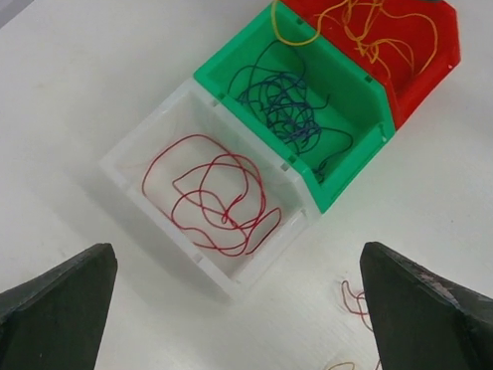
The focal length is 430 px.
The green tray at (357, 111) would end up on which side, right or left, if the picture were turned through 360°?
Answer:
Right
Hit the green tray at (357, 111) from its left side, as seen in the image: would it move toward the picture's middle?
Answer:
No
